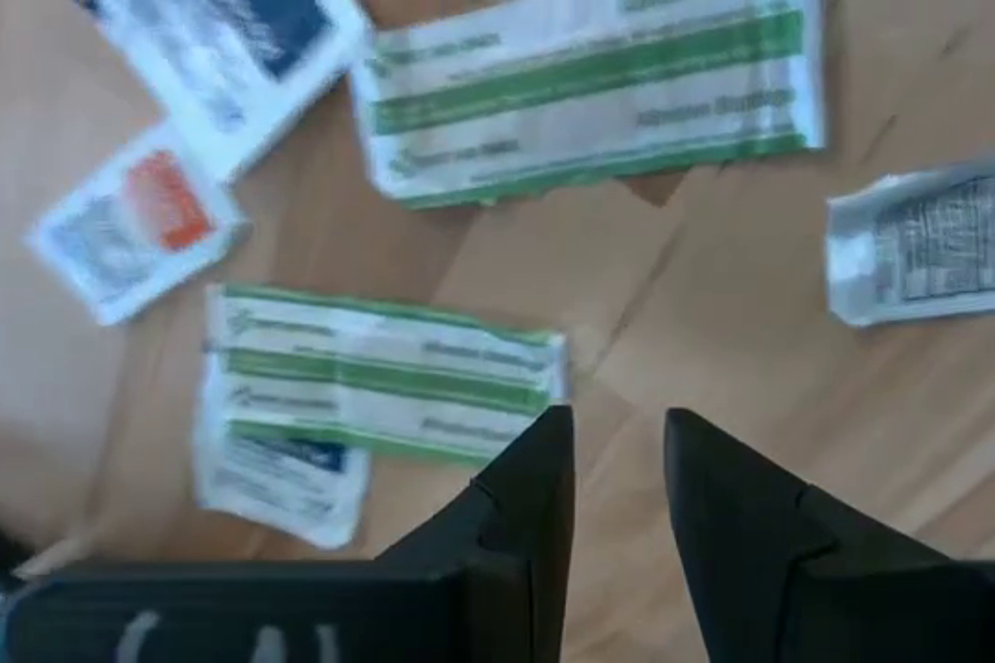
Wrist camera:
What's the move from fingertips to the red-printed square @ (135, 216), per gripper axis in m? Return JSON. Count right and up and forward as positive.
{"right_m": -0.118, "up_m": 0.033, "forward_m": 0.051}
